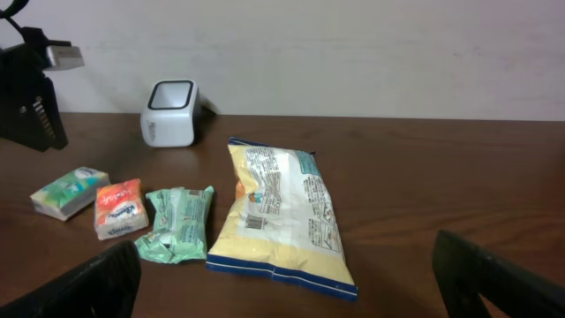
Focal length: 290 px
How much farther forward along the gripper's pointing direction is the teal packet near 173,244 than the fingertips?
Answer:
~14.4 centimetres
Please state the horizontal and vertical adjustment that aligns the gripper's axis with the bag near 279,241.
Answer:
0.1 centimetres left, 9.6 centimetres down
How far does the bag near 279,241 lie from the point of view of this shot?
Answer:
~24.5 centimetres
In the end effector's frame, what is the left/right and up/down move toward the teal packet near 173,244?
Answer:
10.4 centimetres left, 11.9 centimetres down
